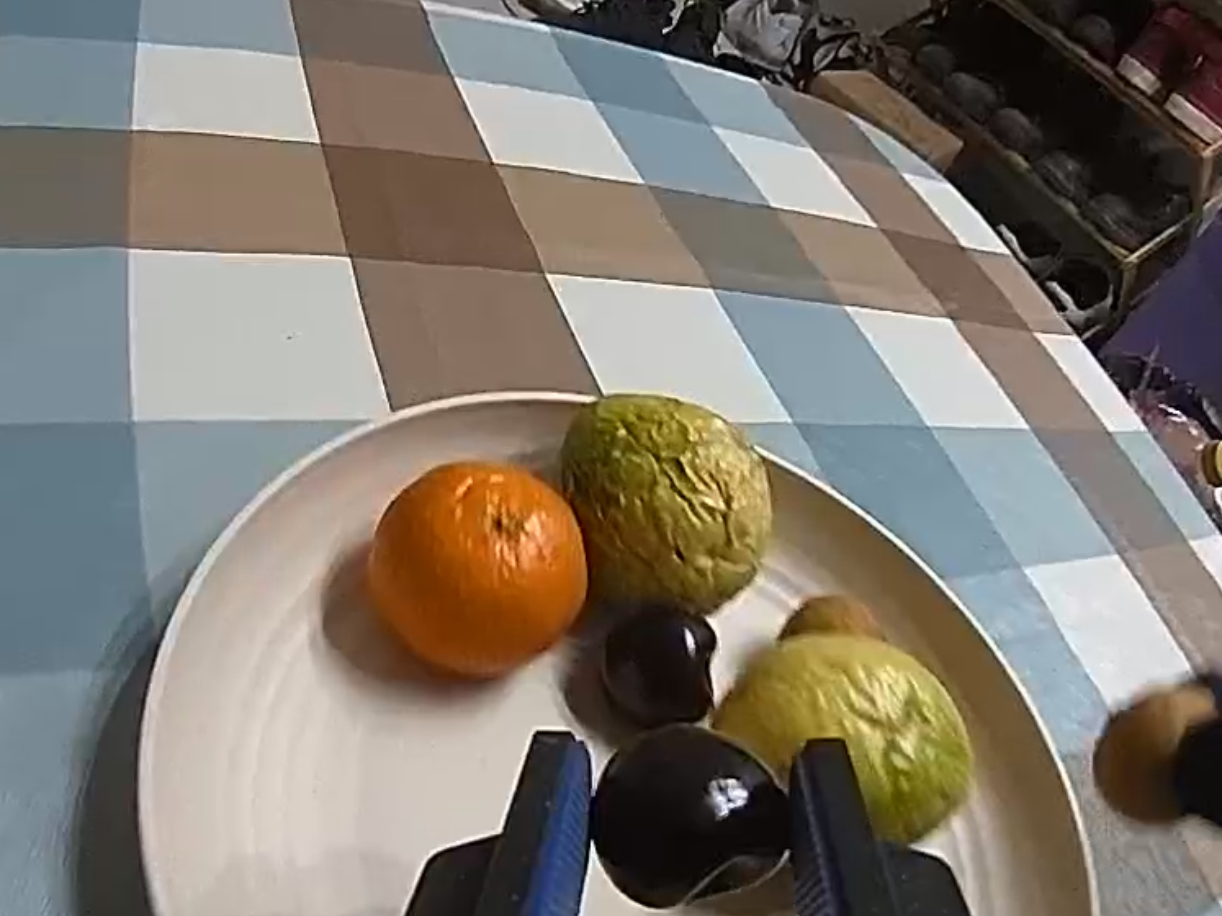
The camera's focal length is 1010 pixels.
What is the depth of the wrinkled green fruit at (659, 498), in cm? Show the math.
Actual size ≈ 5.0 cm
Endpoints: (649, 600), (671, 397)
Size in pixels = sqrt((671 - 649)^2 + (600 - 397)^2) = 204 px
Depth = focal length * actual size / size in pixels = 1010 * 5.0 / 204 = 24.8 cm
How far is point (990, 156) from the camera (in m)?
1.797
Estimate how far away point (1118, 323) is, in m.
1.737
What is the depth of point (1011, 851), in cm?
25.7
